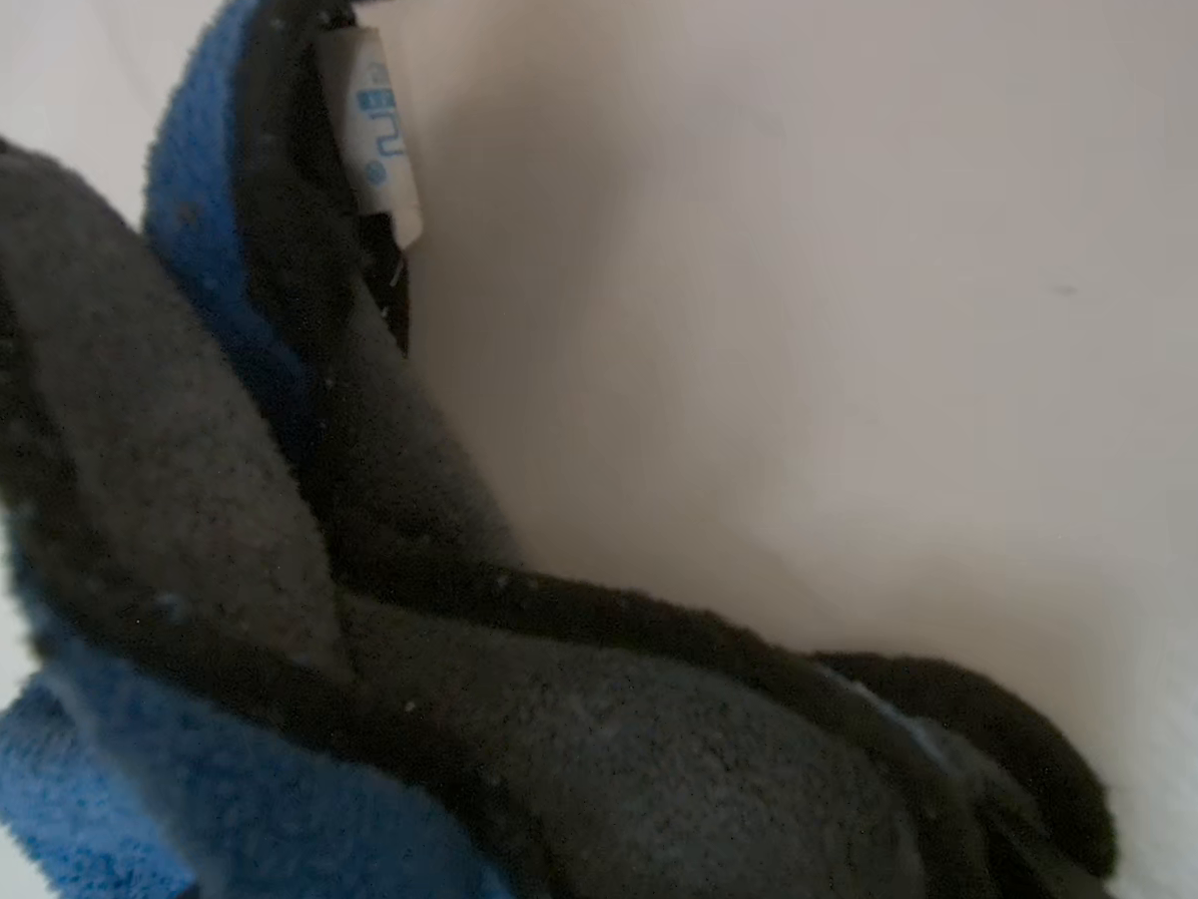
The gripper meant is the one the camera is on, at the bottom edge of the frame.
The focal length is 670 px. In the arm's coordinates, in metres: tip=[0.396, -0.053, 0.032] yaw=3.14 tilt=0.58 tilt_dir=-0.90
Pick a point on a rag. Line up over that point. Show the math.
Rag: pixel (305, 849)
Spot straight below the gripper: (698, 770)
Gap right in the picture ≈ -0.013 m
Gap up in the picture ≈ 0.021 m (as if seen from straight overhead; perspective puts the point's pixel below the landing spot)
Picture right, in the arm's axes = (cos(yaw), sin(yaw)) = (cos(3.14), sin(3.14)) = (-1.000, 0.002)
Picture up, in the arm's axes = (-sin(yaw), cos(yaw)) = (-0.002, -1.000)
Move = gap right * picture right + gap up * picture up = -0.013 * (-1.000, 0.002) + 0.021 * (-0.002, -1.000) = (0.013, -0.021) m
Target = tip + move = (0.396, -0.053) + (0.013, -0.021) = (0.409, -0.074) m
Distance to move = sqrt(0.013^2 + (-0.021)^2) = 0.025 m
Lined up before the move (within 0.02 m)? 0.025 >= 0.02, so no
